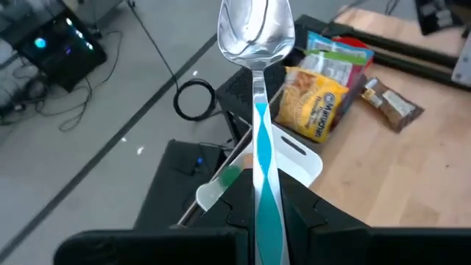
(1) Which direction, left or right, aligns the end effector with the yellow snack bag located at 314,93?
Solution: right
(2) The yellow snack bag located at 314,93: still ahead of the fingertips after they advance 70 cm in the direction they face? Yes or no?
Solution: No.
